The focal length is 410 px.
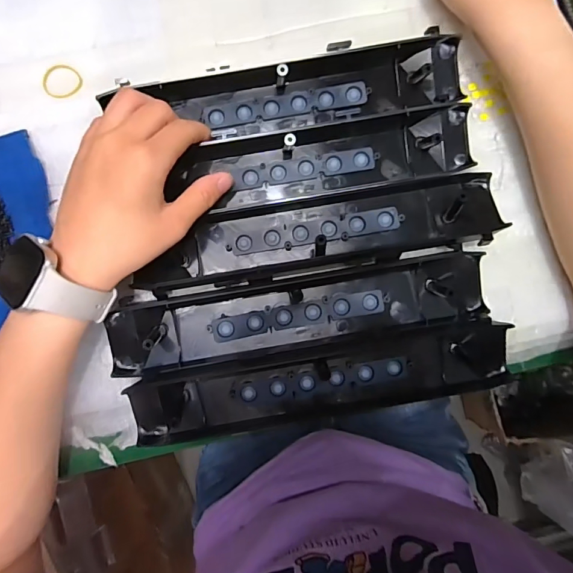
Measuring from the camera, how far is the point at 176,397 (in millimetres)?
298

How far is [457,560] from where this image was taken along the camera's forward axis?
0.253 metres

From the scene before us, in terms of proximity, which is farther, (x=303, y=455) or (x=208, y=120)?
(x=303, y=455)

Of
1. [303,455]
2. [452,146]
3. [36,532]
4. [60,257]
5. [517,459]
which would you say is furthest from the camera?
[517,459]

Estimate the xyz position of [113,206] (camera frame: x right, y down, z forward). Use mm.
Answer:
(-102, -47, 242)

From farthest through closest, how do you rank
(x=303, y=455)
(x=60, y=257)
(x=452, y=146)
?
1. (x=303, y=455)
2. (x=452, y=146)
3. (x=60, y=257)

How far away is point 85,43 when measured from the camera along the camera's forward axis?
1.073 ft

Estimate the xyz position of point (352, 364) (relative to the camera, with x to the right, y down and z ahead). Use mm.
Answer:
(49, 57, 308)

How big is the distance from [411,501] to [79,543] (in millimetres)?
441

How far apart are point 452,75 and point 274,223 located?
183 millimetres

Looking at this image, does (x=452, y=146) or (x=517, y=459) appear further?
(x=517, y=459)

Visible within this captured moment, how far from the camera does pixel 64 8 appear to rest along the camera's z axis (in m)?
0.328

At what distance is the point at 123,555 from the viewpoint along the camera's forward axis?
2.310 feet

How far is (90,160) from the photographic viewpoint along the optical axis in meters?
0.245

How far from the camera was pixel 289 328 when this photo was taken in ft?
1.016

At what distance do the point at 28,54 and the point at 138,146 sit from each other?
0.181 meters

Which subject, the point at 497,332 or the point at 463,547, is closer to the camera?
the point at 463,547

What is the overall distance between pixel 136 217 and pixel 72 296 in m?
0.060

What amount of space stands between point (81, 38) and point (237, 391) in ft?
1.011

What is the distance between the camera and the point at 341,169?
32.0 centimetres

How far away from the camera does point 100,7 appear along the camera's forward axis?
0.329 m

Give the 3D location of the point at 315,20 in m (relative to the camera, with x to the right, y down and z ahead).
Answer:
(0.024, -0.219, 0.333)

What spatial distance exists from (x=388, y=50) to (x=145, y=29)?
0.197 meters
